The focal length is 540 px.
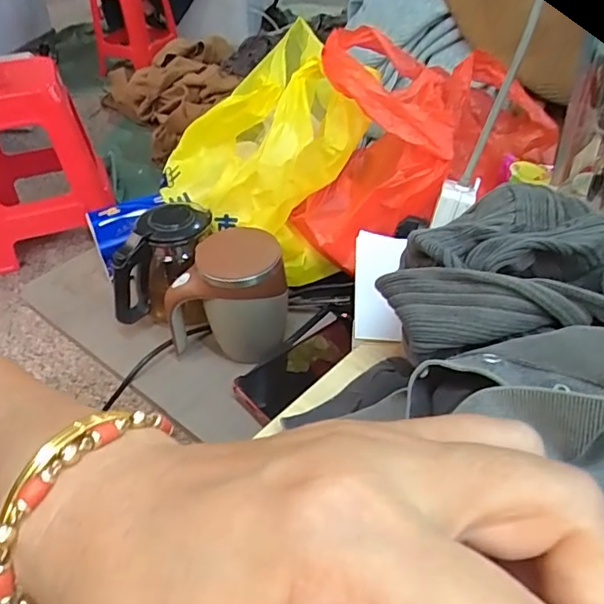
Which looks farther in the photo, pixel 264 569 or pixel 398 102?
pixel 398 102

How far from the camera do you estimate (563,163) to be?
1.691 feet

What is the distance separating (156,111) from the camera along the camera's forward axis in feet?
6.452

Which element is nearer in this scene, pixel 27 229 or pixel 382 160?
pixel 382 160

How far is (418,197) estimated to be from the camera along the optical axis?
569mm

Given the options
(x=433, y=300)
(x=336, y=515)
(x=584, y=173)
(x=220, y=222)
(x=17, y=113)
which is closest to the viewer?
(x=336, y=515)

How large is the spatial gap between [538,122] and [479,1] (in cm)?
19.9

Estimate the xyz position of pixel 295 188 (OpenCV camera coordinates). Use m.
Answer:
(-0.007, -0.124, 0.586)

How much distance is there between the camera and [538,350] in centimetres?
26.2

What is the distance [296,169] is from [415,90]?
14.3 cm

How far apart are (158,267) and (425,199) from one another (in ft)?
1.019

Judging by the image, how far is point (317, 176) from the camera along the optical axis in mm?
613

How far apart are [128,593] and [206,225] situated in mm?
549

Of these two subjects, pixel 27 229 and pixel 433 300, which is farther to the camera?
pixel 27 229

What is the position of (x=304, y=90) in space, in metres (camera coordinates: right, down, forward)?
(0.003, -0.242, 0.617)

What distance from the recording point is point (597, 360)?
0.241 meters

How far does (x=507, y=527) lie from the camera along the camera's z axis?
0.112m

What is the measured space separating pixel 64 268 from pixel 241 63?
1418 mm

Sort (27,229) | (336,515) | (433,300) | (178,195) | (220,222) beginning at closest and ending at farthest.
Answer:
(336,515), (433,300), (220,222), (178,195), (27,229)

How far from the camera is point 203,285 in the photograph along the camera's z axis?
0.541m

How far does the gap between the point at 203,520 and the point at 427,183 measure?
497 mm

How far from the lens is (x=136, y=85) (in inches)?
82.17

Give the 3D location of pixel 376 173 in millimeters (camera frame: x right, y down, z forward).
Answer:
(93, -160, 674)
